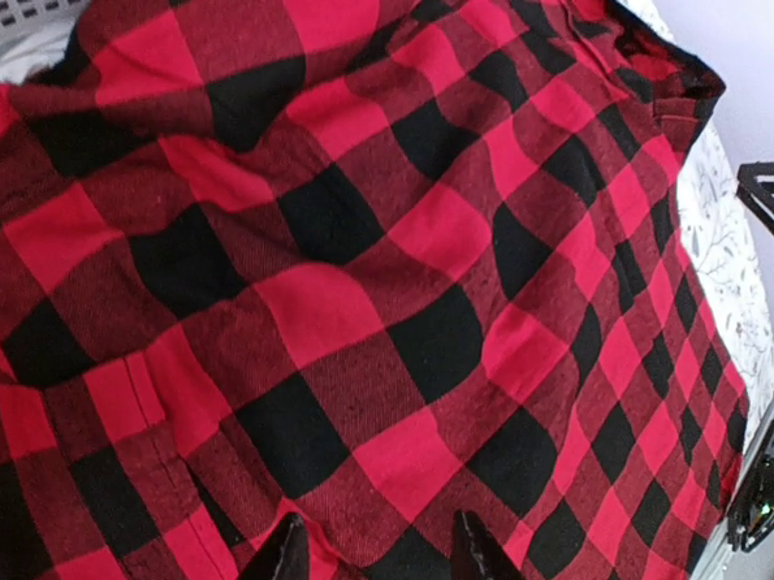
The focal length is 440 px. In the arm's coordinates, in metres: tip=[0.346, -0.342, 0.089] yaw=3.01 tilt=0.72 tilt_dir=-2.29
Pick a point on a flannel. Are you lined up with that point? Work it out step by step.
Flannel: at (393, 172)
Going straight down, the gripper lands at: (297, 466)
Error right in the image ≈ 0.045 m
Error up in the image ≈ 0.129 m
Image right, in the arm's axes = (cos(yaw), sin(yaw)) = (cos(3.01), sin(3.01)) = (-0.991, 0.131)
Image up, in the arm's axes = (-sin(yaw), cos(yaw)) = (-0.131, -0.991)
Move = error right · image right + error up · image up = 0.045 · (-0.991, 0.131) + 0.129 · (-0.131, -0.991) = (-0.061, -0.122) m
New position = tip + move = (0.346, -0.342) + (-0.061, -0.122) = (0.285, -0.464) m
Length of the move = √((-0.061)² + (-0.122)²) = 0.136 m
Lined up (within 0.02 m)? 0.136 ≥ 0.02, so no
